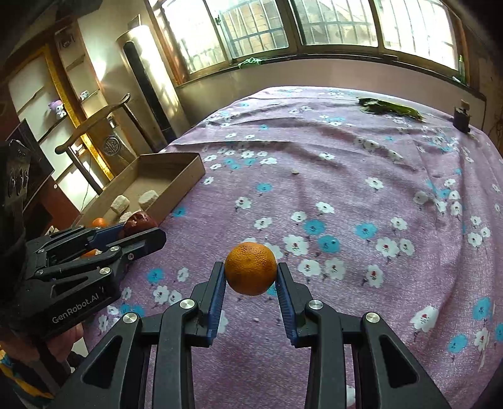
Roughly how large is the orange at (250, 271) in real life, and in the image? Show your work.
Real size ≈ 3.3 cm
Edge pixels: (250, 242), (250, 295)
Apparent size = 295 − 242 = 53 px
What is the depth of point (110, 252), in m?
0.10
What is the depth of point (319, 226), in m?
0.19
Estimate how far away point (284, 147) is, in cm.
30.9
